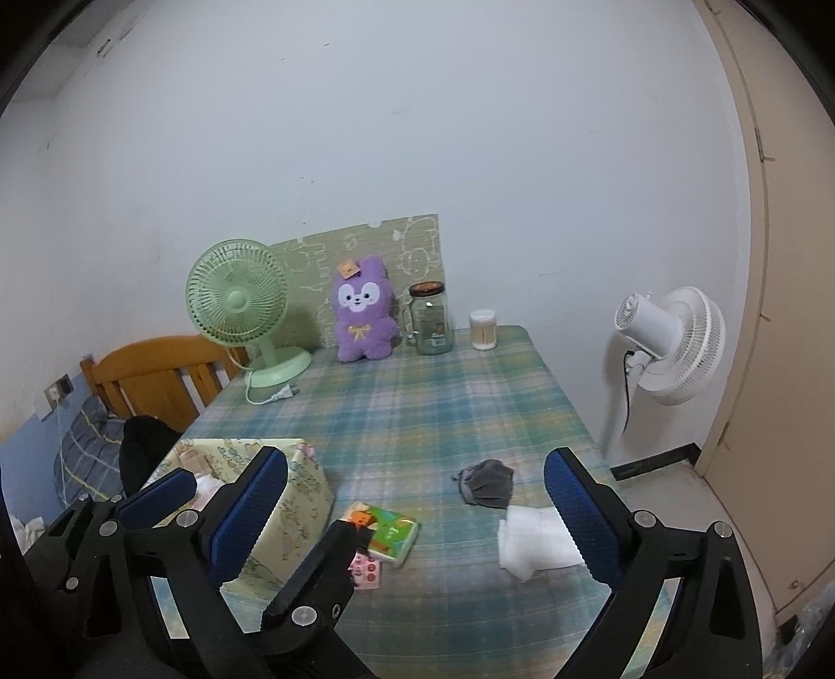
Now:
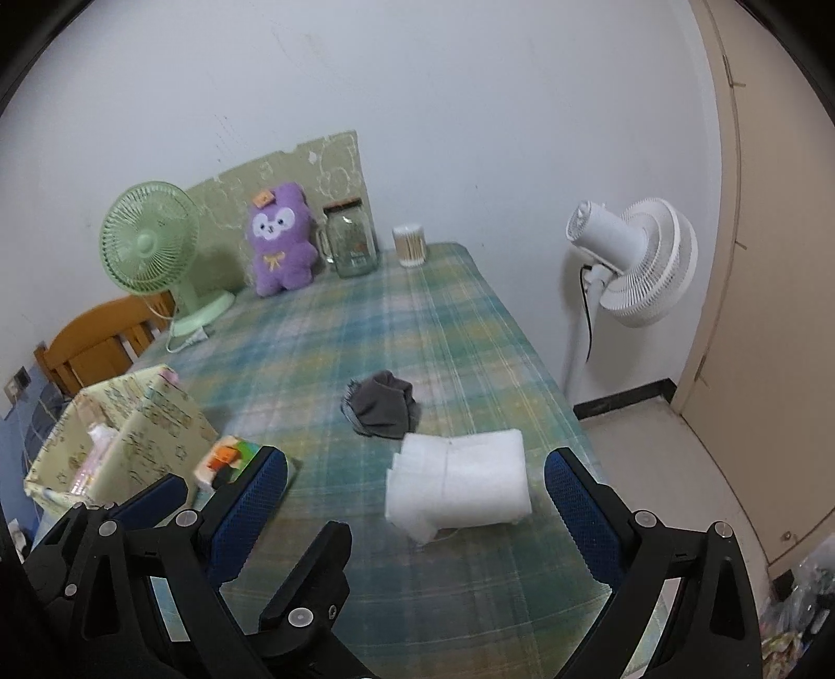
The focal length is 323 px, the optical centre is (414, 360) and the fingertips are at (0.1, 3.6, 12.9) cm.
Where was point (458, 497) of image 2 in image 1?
[550, 549]
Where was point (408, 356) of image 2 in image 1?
[497, 440]
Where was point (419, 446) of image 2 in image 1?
[520, 515]
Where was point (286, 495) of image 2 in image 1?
[411, 549]
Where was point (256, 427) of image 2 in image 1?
[371, 493]
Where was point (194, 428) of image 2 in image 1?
[322, 492]
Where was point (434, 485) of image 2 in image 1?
[534, 541]
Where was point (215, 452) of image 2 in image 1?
[350, 516]
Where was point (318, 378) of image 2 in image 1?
[421, 454]
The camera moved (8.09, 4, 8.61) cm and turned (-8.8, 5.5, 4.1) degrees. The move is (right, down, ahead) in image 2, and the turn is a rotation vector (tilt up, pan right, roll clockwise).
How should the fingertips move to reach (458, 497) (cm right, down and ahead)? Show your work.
Match in image 1: (550, 549)
Lens distortion: too large to triangulate
Depth by eye ~ 17.6 cm
Right of the camera ~ 2.6 cm
Down from the camera ~ 8.1 cm
Offset = (right, down, depth) - fingertips = (2.6, 8.1, 17.6) - (0.1, 3.6, 12.9) = (2.5, 4.5, 4.7) cm
Between the fingers? no
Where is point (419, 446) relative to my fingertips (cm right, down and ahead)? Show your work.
Match in image 1: (520, 515)
Lens distortion: too large to triangulate
Depth by eye ~ 21.2 cm
Right of the camera ~ 0.3 cm
Down from the camera ~ 5.8 cm
Offset = (right, down, depth) - fingertips = (0.3, 5.8, 21.2) - (0.1, 3.6, 12.9) = (0.2, 2.2, 8.3) cm
Between the fingers? no
